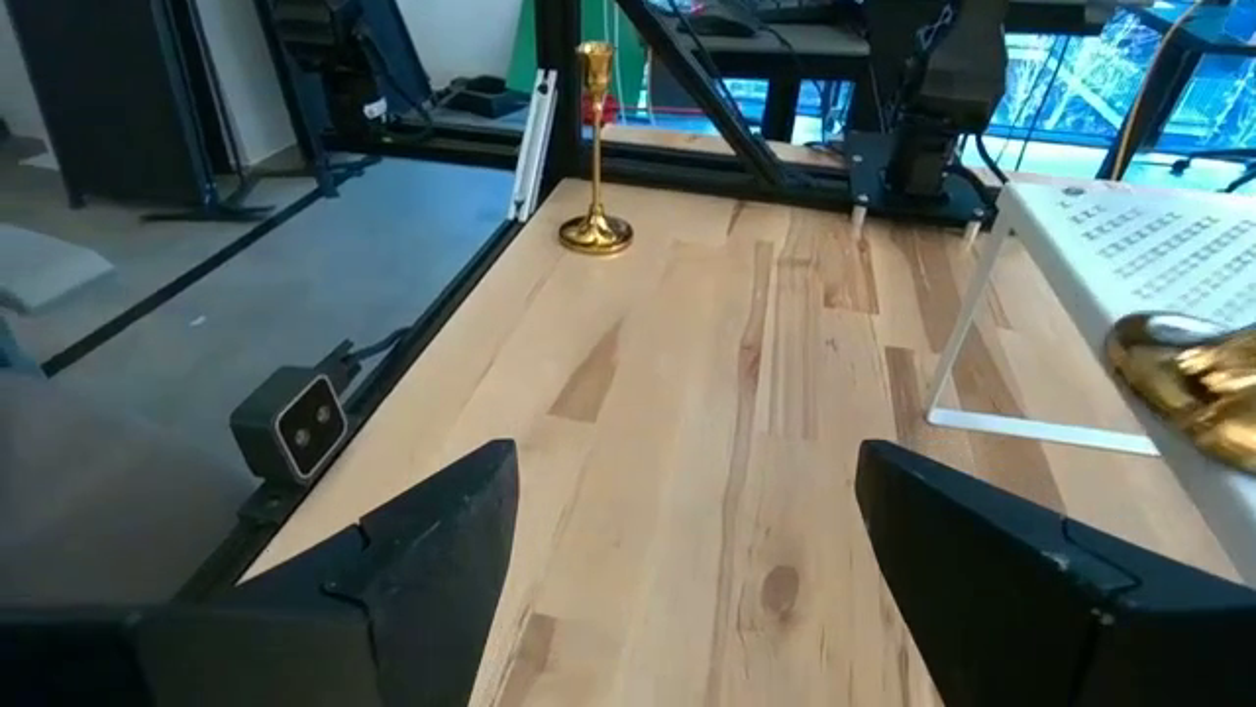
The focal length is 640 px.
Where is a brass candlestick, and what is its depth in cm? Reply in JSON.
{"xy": [595, 234], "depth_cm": 56.1}
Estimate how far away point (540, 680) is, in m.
0.266
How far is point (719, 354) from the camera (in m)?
0.450
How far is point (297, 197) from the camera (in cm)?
260.4
